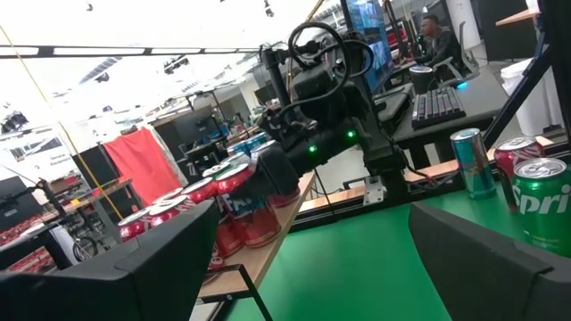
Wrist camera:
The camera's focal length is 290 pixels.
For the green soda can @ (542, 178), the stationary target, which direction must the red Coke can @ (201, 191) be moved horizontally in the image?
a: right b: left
a
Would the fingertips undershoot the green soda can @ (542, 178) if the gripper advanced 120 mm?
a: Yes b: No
a
